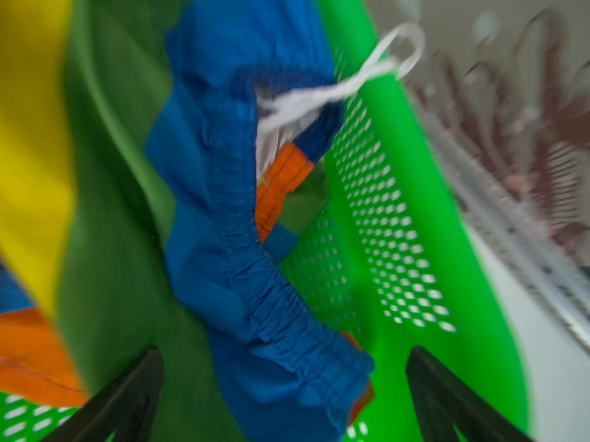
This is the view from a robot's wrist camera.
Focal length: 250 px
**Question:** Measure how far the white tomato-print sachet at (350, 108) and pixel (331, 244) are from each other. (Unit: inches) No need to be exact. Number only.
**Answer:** Not in this picture

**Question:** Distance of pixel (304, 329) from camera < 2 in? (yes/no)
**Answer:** No

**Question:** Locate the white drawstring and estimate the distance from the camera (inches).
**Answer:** (336, 91), 5 in

